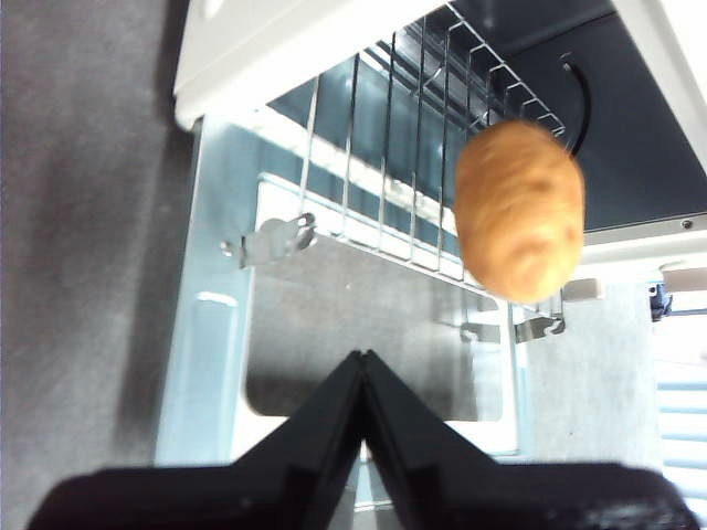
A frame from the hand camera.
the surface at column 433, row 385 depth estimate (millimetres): 371
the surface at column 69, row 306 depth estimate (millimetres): 201
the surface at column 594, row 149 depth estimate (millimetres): 357
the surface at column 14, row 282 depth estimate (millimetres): 189
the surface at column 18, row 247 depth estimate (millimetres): 191
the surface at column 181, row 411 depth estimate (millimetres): 176
